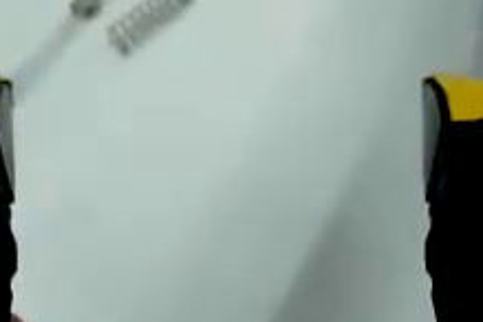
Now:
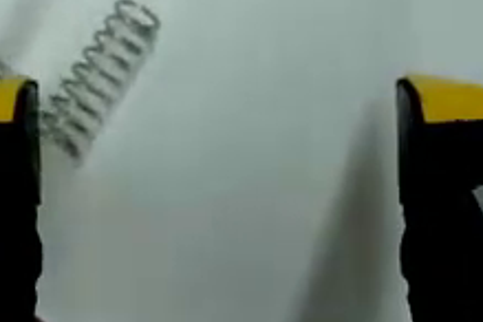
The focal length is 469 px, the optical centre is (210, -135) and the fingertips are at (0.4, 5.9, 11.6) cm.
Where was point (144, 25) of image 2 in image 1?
[184, 5]
